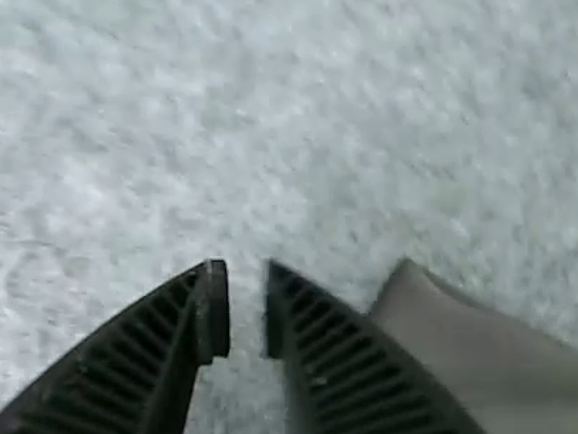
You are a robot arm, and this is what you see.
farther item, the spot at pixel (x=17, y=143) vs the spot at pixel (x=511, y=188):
The spot at pixel (x=511, y=188)
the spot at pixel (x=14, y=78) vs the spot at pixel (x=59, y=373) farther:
The spot at pixel (x=14, y=78)
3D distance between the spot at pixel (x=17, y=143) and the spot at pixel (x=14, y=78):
1.5 centimetres
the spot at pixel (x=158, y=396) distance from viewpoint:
9.5 centimetres
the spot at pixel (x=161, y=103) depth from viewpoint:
15.6 centimetres
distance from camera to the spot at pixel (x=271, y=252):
17.6 centimetres
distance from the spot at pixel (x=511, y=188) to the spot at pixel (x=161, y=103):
9.9 centimetres
